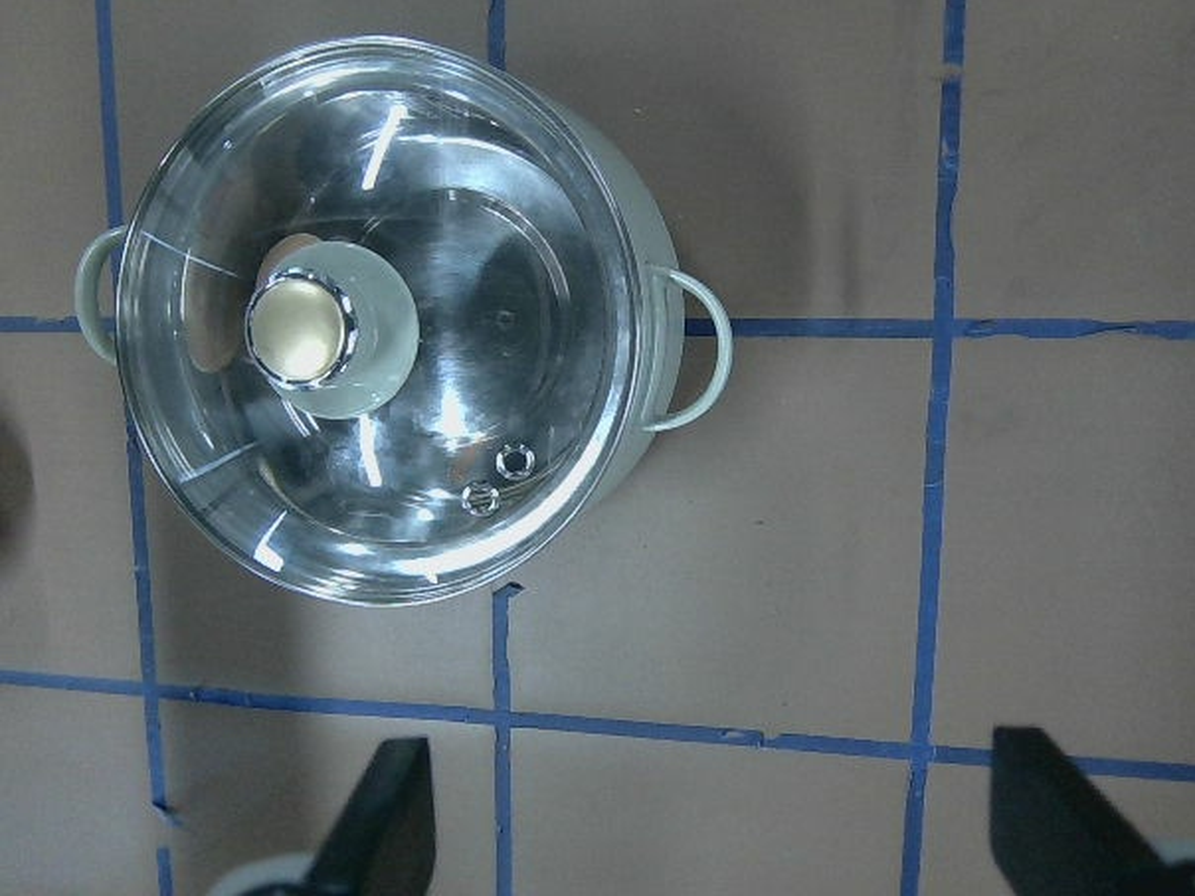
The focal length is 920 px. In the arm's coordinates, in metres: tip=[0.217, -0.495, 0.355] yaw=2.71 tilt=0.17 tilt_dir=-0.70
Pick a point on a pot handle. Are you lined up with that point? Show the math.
Pot handle: pixel (99, 252)
Where the gripper would land: (769, 481)
Error right in the image ≈ -0.306 m
Error up in the image ≈ 0.127 m
Image right, in the arm's axes = (cos(yaw), sin(yaw)) = (cos(2.71), sin(2.71)) = (-0.908, 0.418)
Image up, in the arm's axes = (-sin(yaw), cos(yaw)) = (-0.418, -0.908)
Move = error right × image right + error up × image up = -0.306 × (-0.908, 0.418) + 0.127 × (-0.418, -0.908) = (0.225, -0.243) m
Target = tip + move = (0.217, -0.495) + (0.225, -0.243) = (0.442, -0.738) m
Length of the move = √(0.225² + (-0.243)²) = 0.331 m
Lined up (within 0.02 m)? 0.331 ≥ 0.02, so no
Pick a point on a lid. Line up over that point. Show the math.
Lid: pixel (392, 149)
Where the gripper would land: (769, 481)
Error right in the image ≈ -0.184 m
Error up in the image ≈ 0.180 m
Image right, in the arm's axes = (cos(yaw), sin(yaw)) = (cos(2.71), sin(2.71)) = (-0.908, 0.418)
Image up, in the arm's axes = (-sin(yaw), cos(yaw)) = (-0.418, -0.908)
Move = error right × image right + error up × image up = -0.184 × (-0.908, 0.418) + 0.180 × (-0.418, -0.908) = (0.092, -0.240) m
Target = tip + move = (0.217, -0.495) + (0.092, -0.240) = (0.309, -0.735) m
Length of the move = √(0.092² + (-0.240)²) = 0.257 m
Lined up before the move (within 0.02 m)? 0.257 ≥ 0.02, so no
